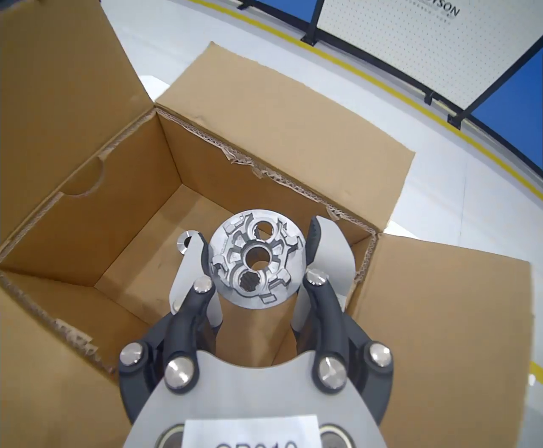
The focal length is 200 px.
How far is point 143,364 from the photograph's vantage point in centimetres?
6.5

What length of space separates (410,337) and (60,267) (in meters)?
0.365

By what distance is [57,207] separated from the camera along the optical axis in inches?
7.64

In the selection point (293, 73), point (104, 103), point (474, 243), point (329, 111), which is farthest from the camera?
point (293, 73)

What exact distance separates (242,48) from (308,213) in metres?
1.993

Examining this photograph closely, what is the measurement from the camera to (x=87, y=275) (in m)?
0.276

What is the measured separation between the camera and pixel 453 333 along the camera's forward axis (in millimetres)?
150

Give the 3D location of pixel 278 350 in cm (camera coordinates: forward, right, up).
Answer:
(29.9, 2.2, -18.7)

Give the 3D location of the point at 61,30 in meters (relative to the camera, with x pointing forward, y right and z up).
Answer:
(0.141, -0.163, 0.157)

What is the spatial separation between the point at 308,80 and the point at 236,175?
175.0cm

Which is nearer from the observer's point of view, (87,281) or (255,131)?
(255,131)

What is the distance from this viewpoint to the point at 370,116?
153.9 cm

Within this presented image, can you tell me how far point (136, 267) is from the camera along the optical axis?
31.3cm

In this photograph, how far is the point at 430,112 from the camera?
5.488 ft

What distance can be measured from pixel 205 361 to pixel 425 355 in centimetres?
18.0

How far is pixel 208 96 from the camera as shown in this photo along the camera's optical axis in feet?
0.784

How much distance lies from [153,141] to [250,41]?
6.599ft

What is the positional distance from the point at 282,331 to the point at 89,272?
0.287 m

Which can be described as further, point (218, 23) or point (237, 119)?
point (218, 23)

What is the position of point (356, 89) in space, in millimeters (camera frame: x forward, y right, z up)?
(1629, 772, 1111)

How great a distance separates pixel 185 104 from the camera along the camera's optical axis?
23.3 centimetres

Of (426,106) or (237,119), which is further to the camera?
(426,106)

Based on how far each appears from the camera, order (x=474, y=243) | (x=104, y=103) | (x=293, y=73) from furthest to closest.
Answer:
1. (x=293, y=73)
2. (x=474, y=243)
3. (x=104, y=103)
